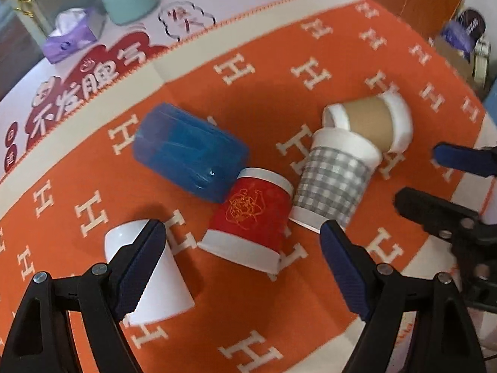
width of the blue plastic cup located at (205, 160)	0.069 meters
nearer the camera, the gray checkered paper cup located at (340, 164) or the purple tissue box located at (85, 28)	The gray checkered paper cup
